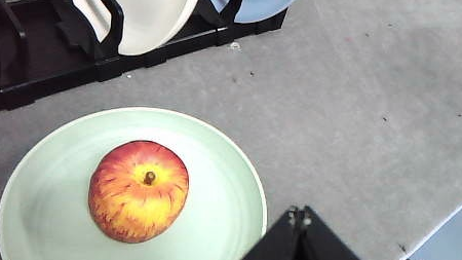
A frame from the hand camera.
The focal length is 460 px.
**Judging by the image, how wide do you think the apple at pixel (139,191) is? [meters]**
0.068 meters

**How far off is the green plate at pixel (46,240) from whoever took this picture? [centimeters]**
35.3 centimeters

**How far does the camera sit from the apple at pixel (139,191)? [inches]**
13.0 inches

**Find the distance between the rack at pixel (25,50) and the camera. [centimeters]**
38.6 centimeters

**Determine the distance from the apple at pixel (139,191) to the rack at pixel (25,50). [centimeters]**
16.6 centimeters

